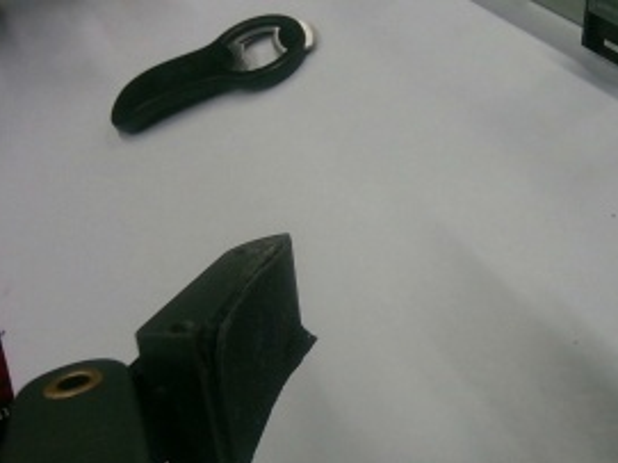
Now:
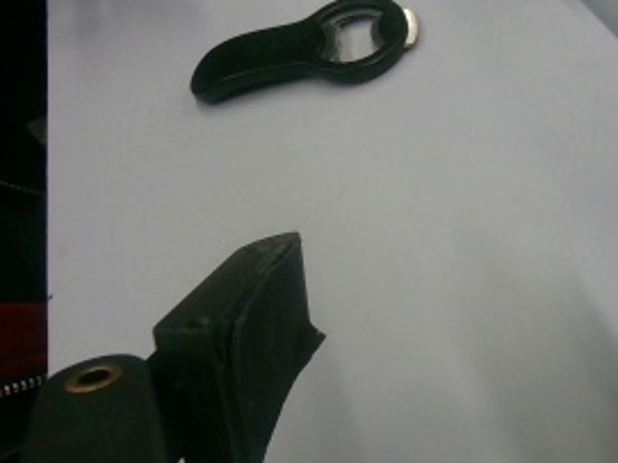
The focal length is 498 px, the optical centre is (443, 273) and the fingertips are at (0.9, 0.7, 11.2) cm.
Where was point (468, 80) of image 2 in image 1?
[367, 64]
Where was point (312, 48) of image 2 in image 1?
[223, 65]
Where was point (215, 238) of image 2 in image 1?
[169, 256]
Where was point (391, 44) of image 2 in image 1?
[292, 49]
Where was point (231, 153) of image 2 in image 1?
[163, 168]
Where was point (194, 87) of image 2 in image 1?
[115, 119]
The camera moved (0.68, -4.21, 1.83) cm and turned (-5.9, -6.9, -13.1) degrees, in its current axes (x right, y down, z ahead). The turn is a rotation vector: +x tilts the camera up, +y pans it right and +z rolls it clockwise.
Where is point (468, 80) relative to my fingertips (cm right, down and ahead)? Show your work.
In image 1: (367, 64)
Lens distortion: small
Without the rotation = (367, 64) rotated by (5.9, 6.9, 13.1) degrees = (482, -3)
Parallax in y = -3 − 80 = -83 px
Pixels from centre = -3 − 273 = -276 px
Depth = (focal length × move down − pixels from centre × move ahead) / parallax = (498 × (-4.21) − (-276) × 1.83) / (-83) = (-2096.58 − (-505.08)) / (-83) = -1591.5 / (-83) = 19.2 cm
Right of the camera = (x − centre x) × depth / focal length = (468 − 443) × 19.2 / 498 = 1.0 cm
Down from the camera = (y − centre y) × depth / focal length = (80 − 273) × 19.2 / 498 = -7.4 cm
Offset = (right, down, depth) − fingertips = (1.0, -7.4, 19.2) − (0.9, 0.7, 11.2) = (0.1, -8.1, 8.0) cm
Would closing now pinch that exact spot? no
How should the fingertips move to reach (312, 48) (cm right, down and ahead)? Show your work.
In image 1: (223, 65)
Lens distortion: small
Without the rotation = (223, 65) rotated by (5.9, 6.9, 13.1) degrees = (340, -27)
Parallax in y = -27 − 48 = -75 px
Pixels from centre = -27 − 273 = -300 px
Depth = (focal length × move down − pixels from centre × move ahead) / parallax = (498 × (-4.21) − (-300) × 1.83) / (-75) = (-2096.58 − (-549)) / (-75) = -1547.58 / (-75) = 20.6 cm
Right of the camera = (x − centre x) × depth / focal length = (312 − 443) × 20.6 / 498 = -5.4 cm
Down from the camera = (y − centre y) × depth / focal length = (48 − 273) × 20.6 / 498 = -9.3 cm
Offset = (right, down, depth) − fingertips = (-5.4, -9.3, 20.6) − (0.9, 0.7, 11.2) = (-6.3, -10.0, 9.4) cm
Would closing now pinch that exact spot? no
